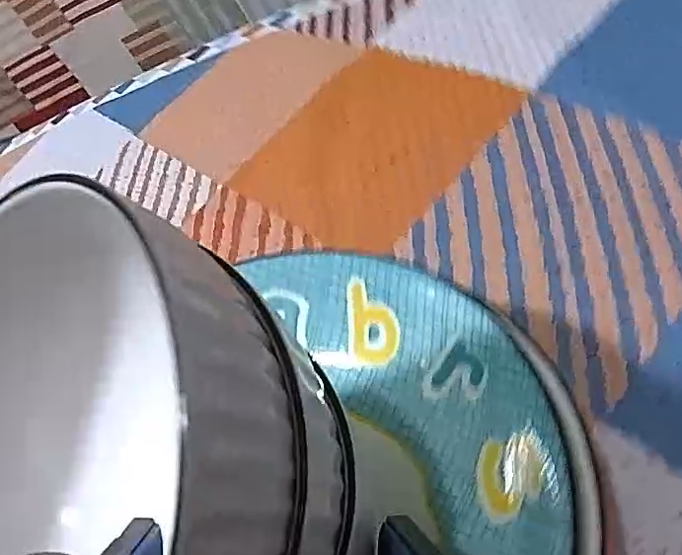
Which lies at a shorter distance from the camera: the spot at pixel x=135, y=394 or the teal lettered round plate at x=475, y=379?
The spot at pixel x=135, y=394, I think.
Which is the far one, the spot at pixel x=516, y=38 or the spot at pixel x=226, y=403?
Farther: the spot at pixel x=516, y=38
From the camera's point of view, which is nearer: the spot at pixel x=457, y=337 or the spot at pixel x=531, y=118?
The spot at pixel x=457, y=337 is the nearer one.
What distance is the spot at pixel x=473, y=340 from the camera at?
The spot at pixel x=473, y=340 sits about 0.202m away.
